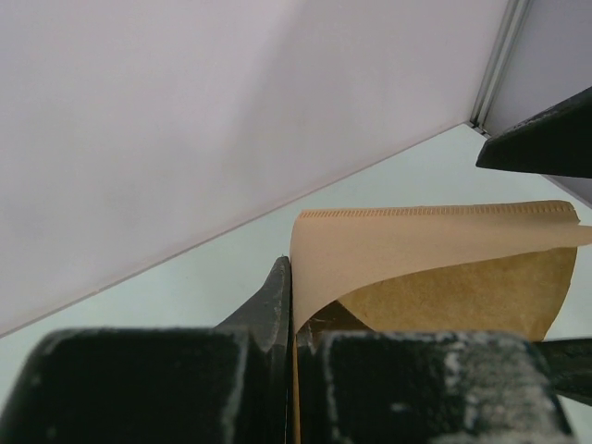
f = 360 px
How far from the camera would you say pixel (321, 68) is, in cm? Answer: 57.3 centimeters.
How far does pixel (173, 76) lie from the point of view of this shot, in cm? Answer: 46.9 centimeters.
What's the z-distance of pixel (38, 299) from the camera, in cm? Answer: 60.3 centimeters.
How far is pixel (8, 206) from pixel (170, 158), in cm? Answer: 21.8 centimeters.
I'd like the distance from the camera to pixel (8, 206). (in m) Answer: 0.477 meters.
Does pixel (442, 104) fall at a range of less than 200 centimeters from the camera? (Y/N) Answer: Y.
